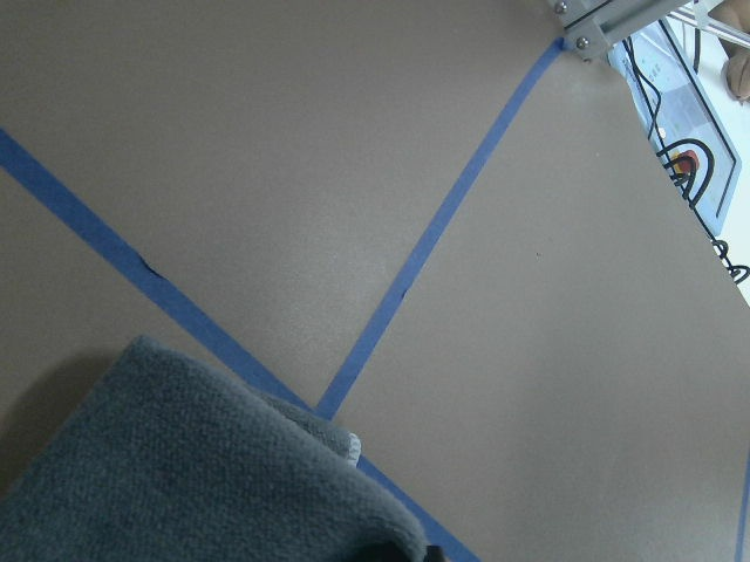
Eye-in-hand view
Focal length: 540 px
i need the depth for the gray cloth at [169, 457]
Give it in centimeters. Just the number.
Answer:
17.7
